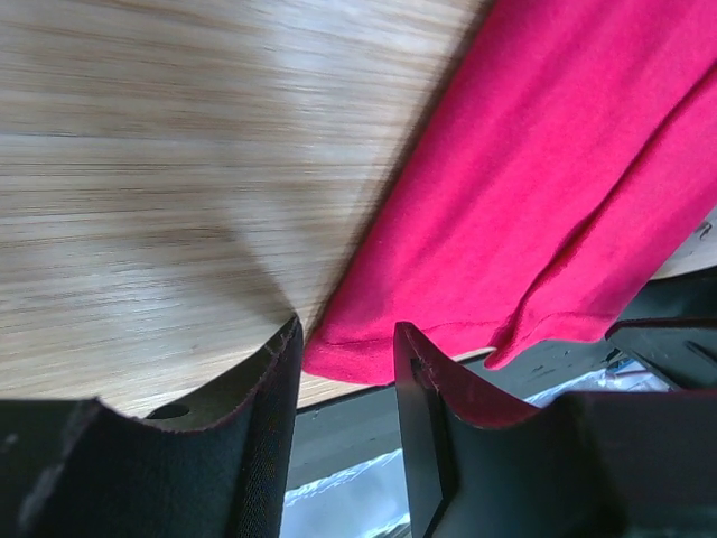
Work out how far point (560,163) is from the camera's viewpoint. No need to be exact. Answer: About 14 centimetres.
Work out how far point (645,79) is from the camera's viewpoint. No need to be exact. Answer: About 12 centimetres.
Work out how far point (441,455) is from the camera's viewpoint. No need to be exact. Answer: About 7 centimetres.
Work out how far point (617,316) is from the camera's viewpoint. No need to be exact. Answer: About 27 centimetres.
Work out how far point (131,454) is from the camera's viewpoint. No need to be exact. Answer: About 4 centimetres.
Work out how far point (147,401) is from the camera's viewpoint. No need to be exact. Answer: About 15 centimetres.
